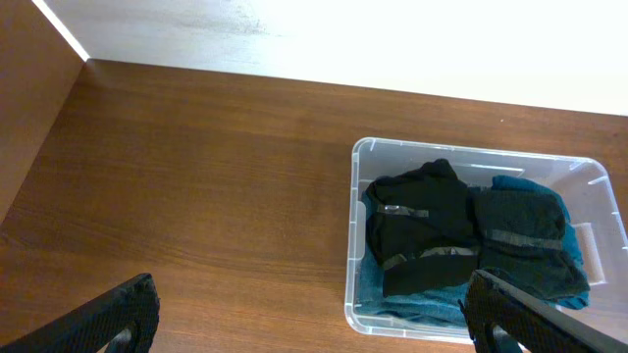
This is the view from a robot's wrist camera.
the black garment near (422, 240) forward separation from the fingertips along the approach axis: 29.1 centimeters.
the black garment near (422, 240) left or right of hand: Right.
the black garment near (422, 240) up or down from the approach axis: Down.
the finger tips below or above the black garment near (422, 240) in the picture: Below.
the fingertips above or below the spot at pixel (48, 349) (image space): Above.
